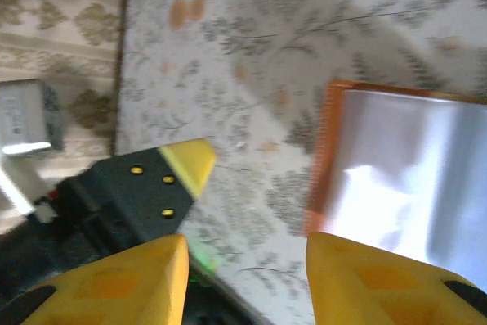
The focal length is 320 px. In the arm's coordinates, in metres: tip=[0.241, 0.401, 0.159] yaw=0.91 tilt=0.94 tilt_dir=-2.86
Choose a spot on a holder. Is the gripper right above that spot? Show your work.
Holder: at (421, 169)
Going straight down, the gripper lands at: (423, 195)
Gap right in the image: about 0.000 m
Gap up in the image: about 0.015 m
Image right, in the arm's axes = (cos(yaw), sin(yaw)) = (cos(0.91), sin(0.91)) = (0.614, 0.790)
Image up, in the arm's axes = (-sin(yaw), cos(yaw)) = (-0.790, 0.614)
Move = gap right * image right + gap up * image up = 0.000 * (0.614, 0.790) + 0.015 * (-0.790, 0.614) = (-0.012, 0.009) m
Target = tip + move = (0.241, 0.401) + (-0.012, 0.009) = (0.229, 0.410) m
Distance to move = sqrt((-0.012)^2 + 0.009^2) = 0.015 m
Lined up (within 0.02 m)? 0.015 < 0.02, so yes
